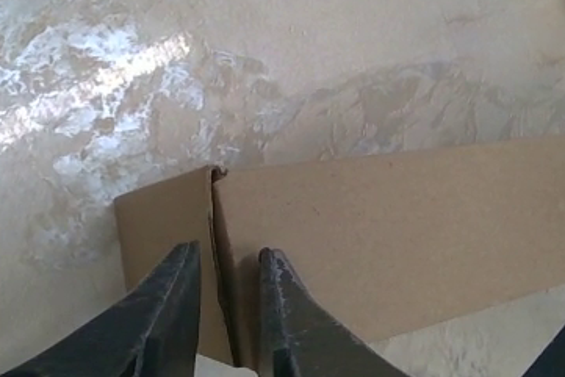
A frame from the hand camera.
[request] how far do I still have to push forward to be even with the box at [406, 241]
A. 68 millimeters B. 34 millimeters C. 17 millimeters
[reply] C. 17 millimeters
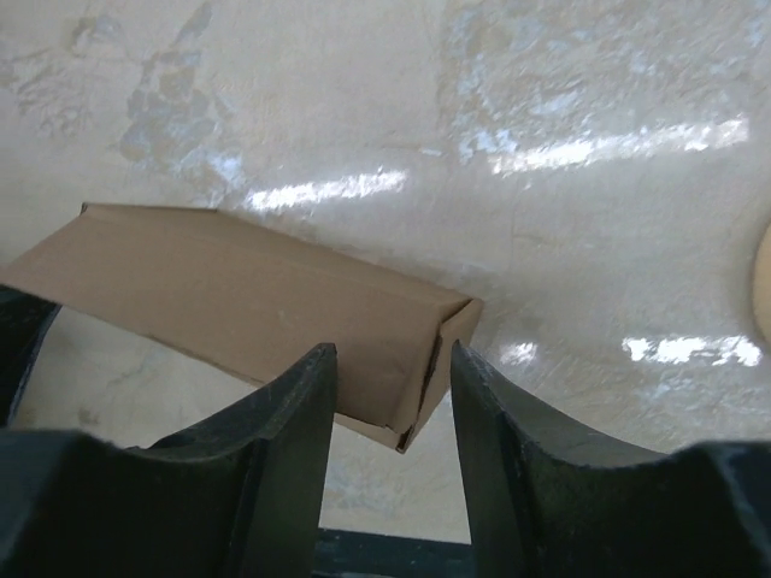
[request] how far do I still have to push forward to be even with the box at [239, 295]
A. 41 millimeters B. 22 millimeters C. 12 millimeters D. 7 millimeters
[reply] A. 41 millimeters
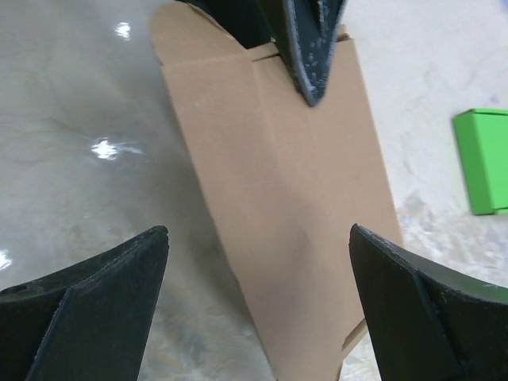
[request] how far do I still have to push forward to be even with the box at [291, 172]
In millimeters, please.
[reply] 28 millimeters
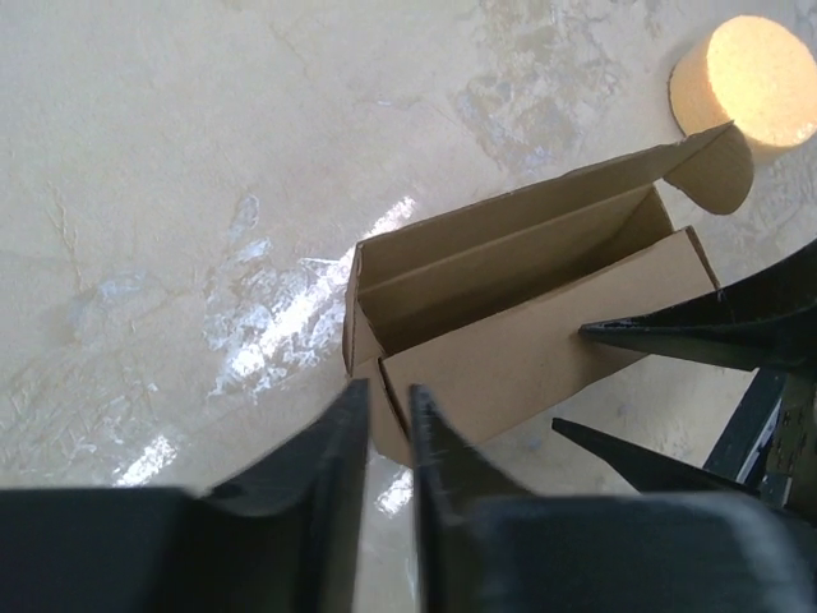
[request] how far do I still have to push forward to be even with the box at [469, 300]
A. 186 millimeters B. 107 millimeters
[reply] B. 107 millimeters
